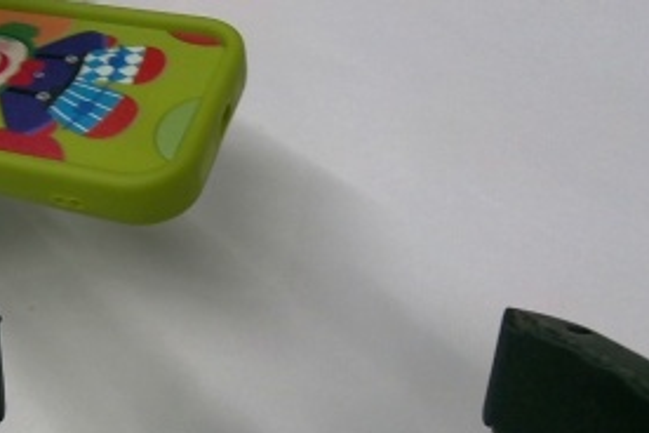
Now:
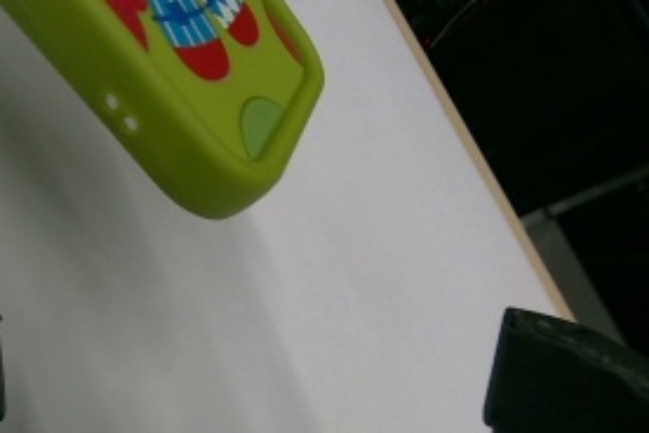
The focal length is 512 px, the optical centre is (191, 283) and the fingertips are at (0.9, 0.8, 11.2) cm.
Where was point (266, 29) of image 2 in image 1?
[176, 48]
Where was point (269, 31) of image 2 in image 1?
[179, 47]
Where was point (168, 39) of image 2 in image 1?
[78, 133]
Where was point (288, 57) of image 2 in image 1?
[203, 51]
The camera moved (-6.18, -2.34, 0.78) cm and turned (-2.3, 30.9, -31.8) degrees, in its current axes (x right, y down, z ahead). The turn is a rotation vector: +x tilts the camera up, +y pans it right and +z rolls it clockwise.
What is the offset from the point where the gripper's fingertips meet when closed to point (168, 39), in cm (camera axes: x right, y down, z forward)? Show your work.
In image 1: (78, 133)
Lens distortion: small
With the camera's turn undone = (78, 133) rotated by (2.3, -30.9, 31.8) degrees = (-126, -68)
Parallax in x = -126 − 168 = -294 px
Pixels from centre = -126 − 191 = -317 px
Depth = (focal length × move right − pixels from centre × move ahead) ÷ parallax = (512 × (-6.18) − (-317) × 0.78) ÷ (-294) = (-3164.16 − (-247.26)) ÷ (-294) = -2916.9 ÷ (-294) = 9.9 cm
Right of the camera = (x − centre x) × depth ÷ focal length = (168 − 191) × 9.9 ÷ 512 = -0.4 cm
Down from the camera = (y − centre y) × depth ÷ focal length = (39 − 283) × 9.9 ÷ 512 = -4.7 cm
Offset = (right, down, depth) − fingertips = (-0.4, -4.7, 9.9) − (0.9, 0.8, 11.2) = (-1.3, -5.5, -1.3) cm
If I closed now, would that point be between the fingertips? no
